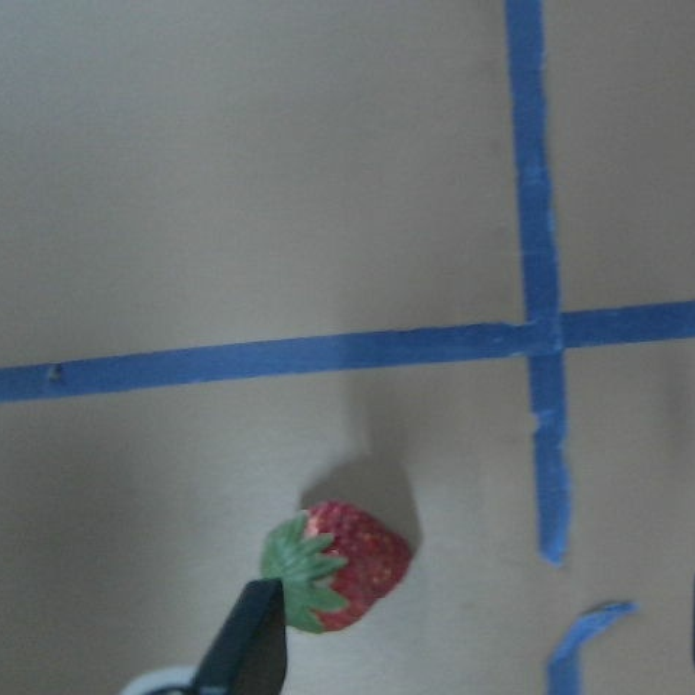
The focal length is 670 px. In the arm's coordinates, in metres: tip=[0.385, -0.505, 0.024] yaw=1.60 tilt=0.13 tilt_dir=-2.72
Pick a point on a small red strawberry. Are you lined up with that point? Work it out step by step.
Small red strawberry: pixel (336, 558)
Where the gripper would land: (483, 558)
Gap right in the picture ≈ -0.036 m
Gap up in the picture ≈ 0.009 m
Picture right, in the arm's axes = (cos(yaw), sin(yaw)) = (cos(1.60), sin(1.60)) = (-0.029, 1.000)
Picture up, in the arm's axes = (-sin(yaw), cos(yaw)) = (-1.000, -0.029)
Move = gap right × picture right + gap up × picture up = -0.036 × (-0.029, 1.000) + 0.009 × (-1.000, -0.029) = (-0.008, -0.036) m
Goal = tip + move = (0.385, -0.505) + (-0.008, -0.036) = (0.377, -0.541) m
Length of the move = √((-0.008)² + (-0.036)²) = 0.037 m
Lined up (within 0.02 m)? 0.037 ≥ 0.02, so no
